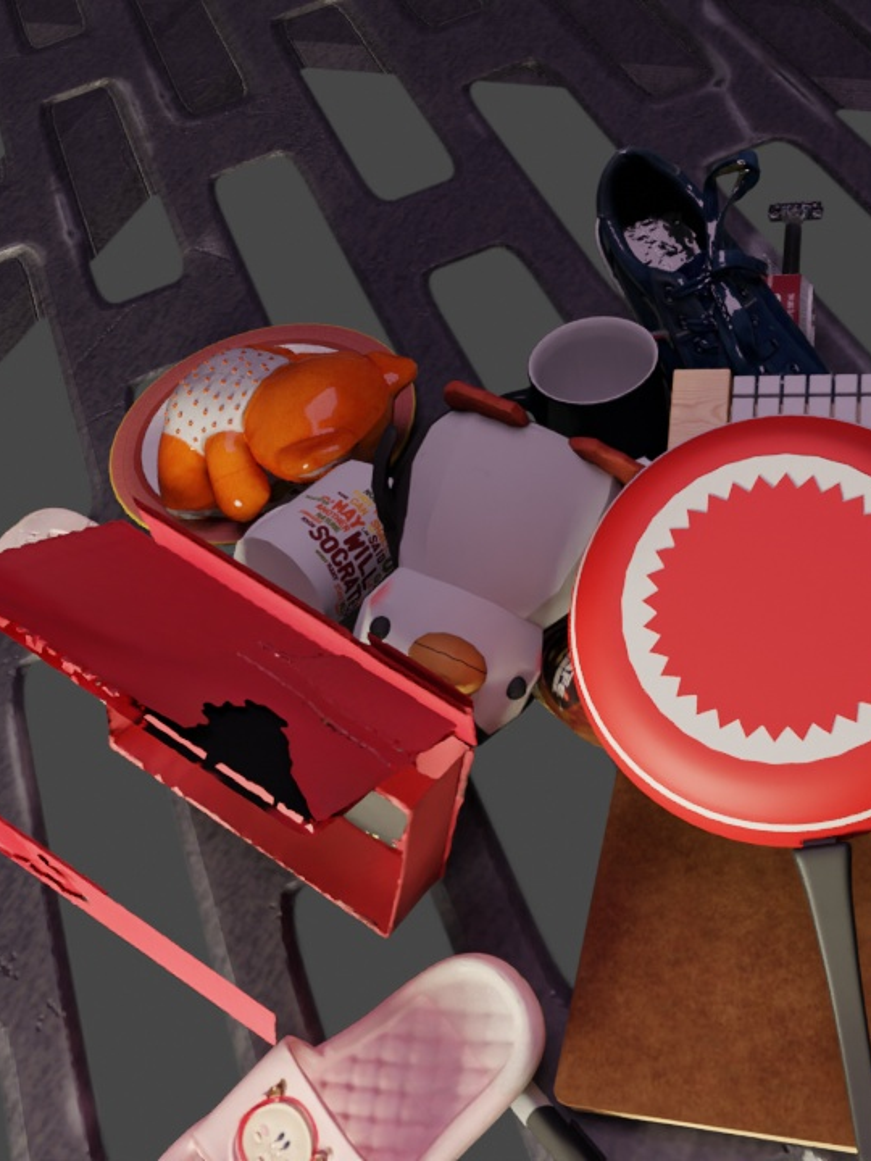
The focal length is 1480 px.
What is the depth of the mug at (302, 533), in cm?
91.5
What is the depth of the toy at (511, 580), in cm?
81.5
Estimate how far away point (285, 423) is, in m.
0.96
